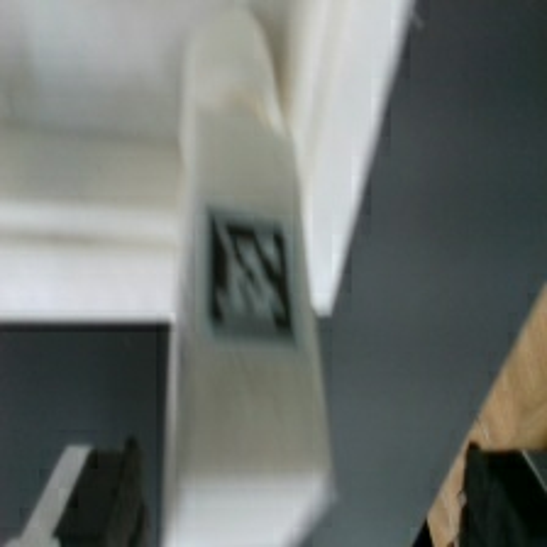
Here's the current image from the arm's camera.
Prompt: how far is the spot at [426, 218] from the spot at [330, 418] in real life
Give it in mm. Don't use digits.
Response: one hundred one millimetres

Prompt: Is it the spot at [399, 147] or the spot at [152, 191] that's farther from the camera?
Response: the spot at [399, 147]

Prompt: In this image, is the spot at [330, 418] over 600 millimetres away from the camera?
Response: no

